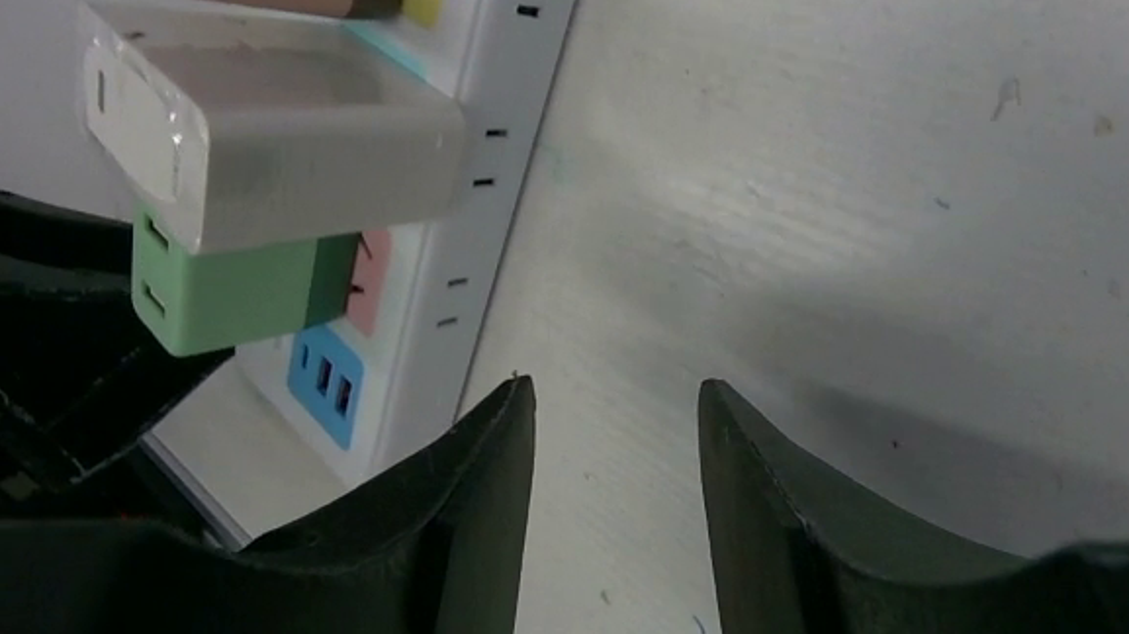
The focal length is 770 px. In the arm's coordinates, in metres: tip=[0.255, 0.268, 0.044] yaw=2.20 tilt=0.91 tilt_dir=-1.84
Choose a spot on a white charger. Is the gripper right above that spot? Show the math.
White charger: at (261, 132)
Going straight down, the gripper lands at: (711, 360)
Gap right in the picture ≈ -0.040 m
Gap up in the picture ≈ 0.050 m
Picture right, in the arm's axes = (cos(yaw), sin(yaw)) = (cos(2.20), sin(2.20)) = (-0.589, 0.808)
Picture up, in the arm's axes = (-sin(yaw), cos(yaw)) = (-0.808, -0.589)
Move = gap right × picture right + gap up × picture up = -0.040 × (-0.589, 0.808) + 0.050 × (-0.808, -0.589) = (-0.017, -0.062) m
Target = tip + move = (0.255, 0.268) + (-0.017, -0.062) = (0.238, 0.206) m
Length of the move = √((-0.017)² + (-0.062)²) = 0.064 m
Lined up (within 0.02 m)? 0.064 ≥ 0.02, so no
